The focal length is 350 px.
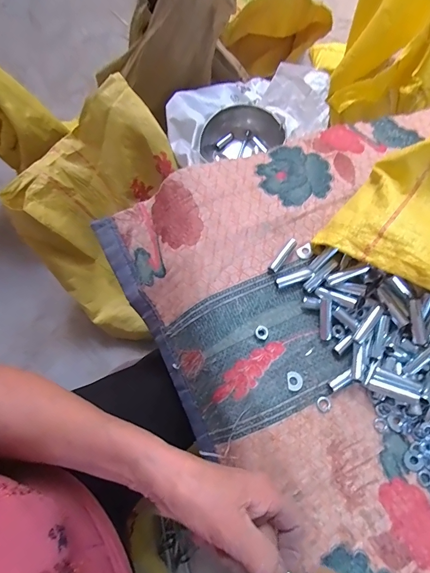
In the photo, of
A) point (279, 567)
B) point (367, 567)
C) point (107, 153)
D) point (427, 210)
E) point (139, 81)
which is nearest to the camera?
point (279, 567)

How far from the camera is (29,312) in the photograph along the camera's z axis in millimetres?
872

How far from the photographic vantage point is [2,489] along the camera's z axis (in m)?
0.247

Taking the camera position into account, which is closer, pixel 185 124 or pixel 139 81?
pixel 185 124

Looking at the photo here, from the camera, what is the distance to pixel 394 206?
0.331 metres

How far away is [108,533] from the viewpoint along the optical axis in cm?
33.6

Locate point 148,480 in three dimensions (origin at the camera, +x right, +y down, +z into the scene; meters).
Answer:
(-0.051, 0.149, 0.268)

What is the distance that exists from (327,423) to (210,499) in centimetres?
14.3

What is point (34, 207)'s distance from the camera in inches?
24.10

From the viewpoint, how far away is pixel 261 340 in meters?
0.355

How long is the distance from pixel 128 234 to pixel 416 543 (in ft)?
1.385

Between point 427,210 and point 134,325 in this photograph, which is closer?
point 427,210

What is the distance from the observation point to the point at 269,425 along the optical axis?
0.332 metres

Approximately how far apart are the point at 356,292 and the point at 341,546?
22.9 cm

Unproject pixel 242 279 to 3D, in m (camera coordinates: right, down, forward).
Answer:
(0.029, -0.007, 0.372)

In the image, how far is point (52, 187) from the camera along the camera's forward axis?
0.647m

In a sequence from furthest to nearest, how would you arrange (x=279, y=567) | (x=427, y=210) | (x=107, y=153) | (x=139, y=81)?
(x=139, y=81)
(x=107, y=153)
(x=427, y=210)
(x=279, y=567)

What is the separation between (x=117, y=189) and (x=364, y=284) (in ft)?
1.639

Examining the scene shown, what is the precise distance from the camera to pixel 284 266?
1.242 feet

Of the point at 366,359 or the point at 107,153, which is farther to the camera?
the point at 107,153

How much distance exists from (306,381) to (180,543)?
0.513 meters

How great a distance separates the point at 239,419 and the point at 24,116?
666 mm

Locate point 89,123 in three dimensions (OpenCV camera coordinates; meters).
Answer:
(-0.232, -0.302, 0.644)
